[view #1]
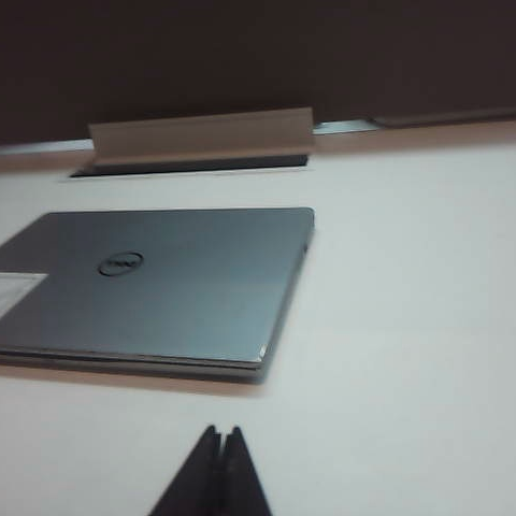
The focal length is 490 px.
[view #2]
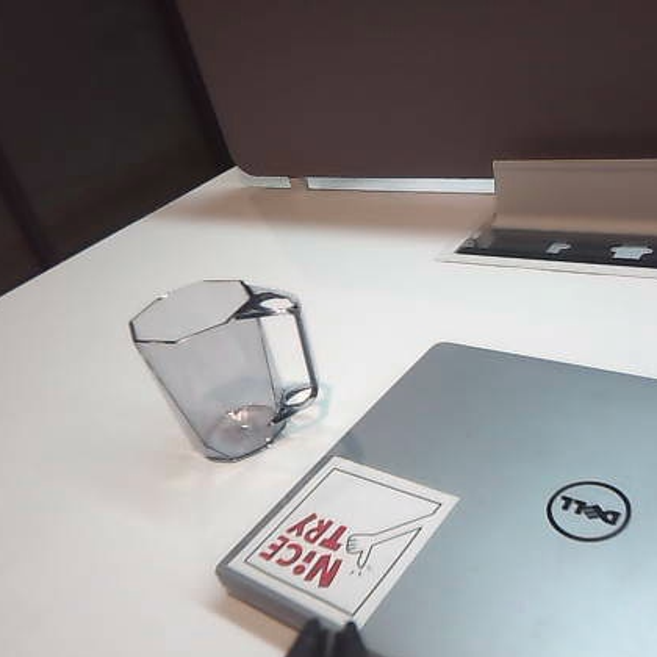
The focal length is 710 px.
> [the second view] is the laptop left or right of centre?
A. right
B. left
A
